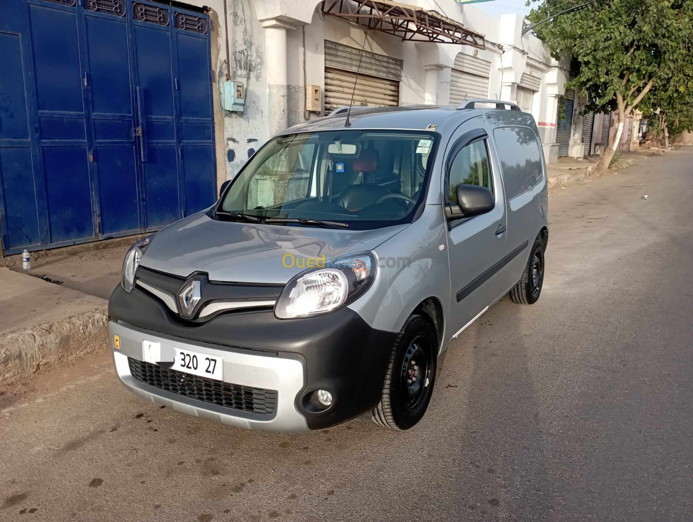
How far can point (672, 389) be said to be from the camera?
11.7 ft

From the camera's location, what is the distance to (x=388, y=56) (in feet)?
38.4

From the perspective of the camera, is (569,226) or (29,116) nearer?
(29,116)

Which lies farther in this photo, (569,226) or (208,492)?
(569,226)

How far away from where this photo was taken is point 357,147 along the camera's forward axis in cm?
366

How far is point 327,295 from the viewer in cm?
257

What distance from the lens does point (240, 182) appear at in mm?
4008

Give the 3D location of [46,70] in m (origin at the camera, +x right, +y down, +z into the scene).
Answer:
(-3.25, -2.06, 6.05)

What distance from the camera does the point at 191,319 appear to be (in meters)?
2.63

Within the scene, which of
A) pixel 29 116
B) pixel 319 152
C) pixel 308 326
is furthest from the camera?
pixel 29 116

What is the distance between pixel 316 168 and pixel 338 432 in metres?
1.75

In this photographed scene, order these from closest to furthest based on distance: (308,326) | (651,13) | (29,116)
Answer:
(308,326) → (29,116) → (651,13)

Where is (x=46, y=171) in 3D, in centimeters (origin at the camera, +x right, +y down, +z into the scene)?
(-331, -98, 616)

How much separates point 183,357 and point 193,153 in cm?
580

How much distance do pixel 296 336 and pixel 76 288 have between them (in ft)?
12.0

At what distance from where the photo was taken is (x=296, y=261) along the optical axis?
2658mm

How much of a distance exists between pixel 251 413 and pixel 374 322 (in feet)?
2.30

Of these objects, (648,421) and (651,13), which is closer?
(648,421)

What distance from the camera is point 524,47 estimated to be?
61.2 feet

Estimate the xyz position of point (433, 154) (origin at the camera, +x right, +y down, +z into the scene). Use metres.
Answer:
(0.53, -0.65, 3.43)

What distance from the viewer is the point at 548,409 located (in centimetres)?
334

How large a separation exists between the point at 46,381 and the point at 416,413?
2.54 meters

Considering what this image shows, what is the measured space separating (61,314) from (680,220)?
10.1 m
